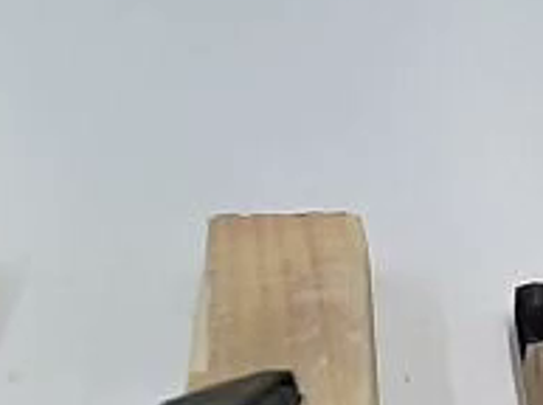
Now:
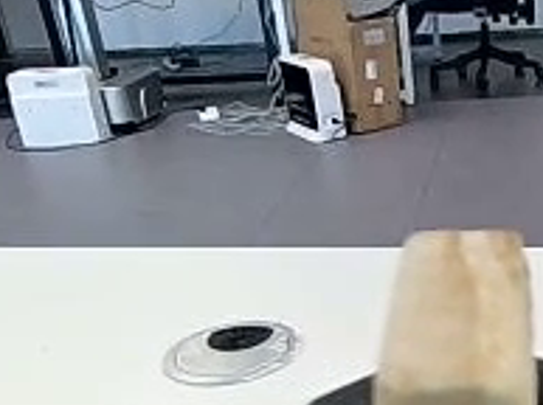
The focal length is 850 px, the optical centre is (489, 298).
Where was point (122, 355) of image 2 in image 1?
out of view
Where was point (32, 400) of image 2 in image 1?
out of view
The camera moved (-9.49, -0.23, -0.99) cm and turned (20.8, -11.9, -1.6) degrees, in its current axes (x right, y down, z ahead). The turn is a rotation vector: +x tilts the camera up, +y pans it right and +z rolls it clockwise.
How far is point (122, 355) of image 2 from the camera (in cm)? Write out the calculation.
In image 1: out of view, so can't triangulate
Depth by eye ≈ 36.7 cm
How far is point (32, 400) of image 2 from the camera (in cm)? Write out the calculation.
In image 1: out of view, so can't triangulate
Depth by eye ≈ 34.3 cm
